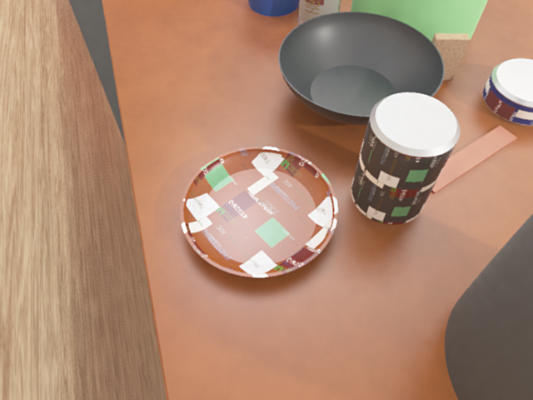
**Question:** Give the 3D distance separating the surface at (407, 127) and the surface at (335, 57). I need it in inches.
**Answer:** 9 inches

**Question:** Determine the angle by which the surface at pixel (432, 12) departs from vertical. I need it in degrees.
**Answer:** 0 degrees

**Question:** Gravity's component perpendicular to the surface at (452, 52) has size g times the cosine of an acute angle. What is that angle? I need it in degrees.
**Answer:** 90 degrees

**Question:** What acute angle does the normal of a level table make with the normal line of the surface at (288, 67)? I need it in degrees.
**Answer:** 53 degrees

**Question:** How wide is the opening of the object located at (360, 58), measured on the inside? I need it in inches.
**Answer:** 7 inches

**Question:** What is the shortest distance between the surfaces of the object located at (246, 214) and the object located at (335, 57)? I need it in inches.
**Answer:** 2 inches

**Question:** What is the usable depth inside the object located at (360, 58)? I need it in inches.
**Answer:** 2 inches

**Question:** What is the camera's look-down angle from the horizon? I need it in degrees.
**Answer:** 55 degrees

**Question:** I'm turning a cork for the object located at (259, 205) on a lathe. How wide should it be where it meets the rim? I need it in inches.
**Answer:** 6 inches

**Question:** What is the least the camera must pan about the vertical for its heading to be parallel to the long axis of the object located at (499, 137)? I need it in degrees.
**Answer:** 55 degrees

